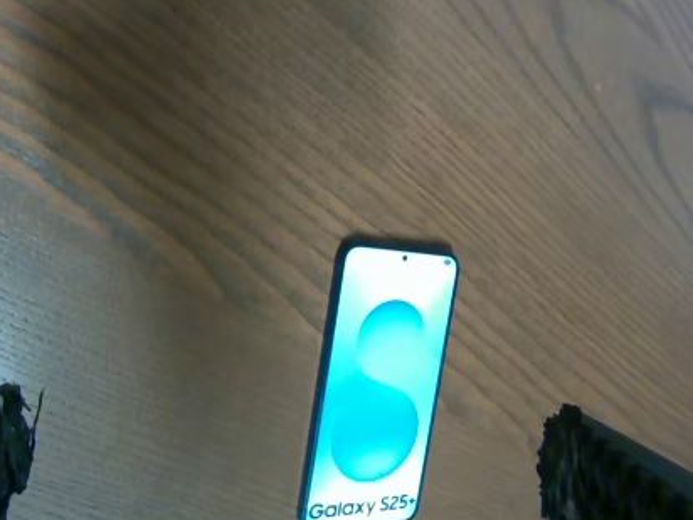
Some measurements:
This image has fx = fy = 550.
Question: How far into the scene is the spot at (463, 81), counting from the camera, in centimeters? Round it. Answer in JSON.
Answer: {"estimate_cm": 31}

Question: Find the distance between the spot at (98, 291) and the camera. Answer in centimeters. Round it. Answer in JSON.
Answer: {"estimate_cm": 22}

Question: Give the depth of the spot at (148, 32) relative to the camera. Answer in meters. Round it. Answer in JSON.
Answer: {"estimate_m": 0.22}

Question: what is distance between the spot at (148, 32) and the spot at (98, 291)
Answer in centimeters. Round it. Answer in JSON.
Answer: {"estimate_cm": 11}

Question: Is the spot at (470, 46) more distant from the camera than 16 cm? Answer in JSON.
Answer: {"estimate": true}

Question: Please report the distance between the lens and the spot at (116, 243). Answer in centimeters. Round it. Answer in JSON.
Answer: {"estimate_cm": 23}

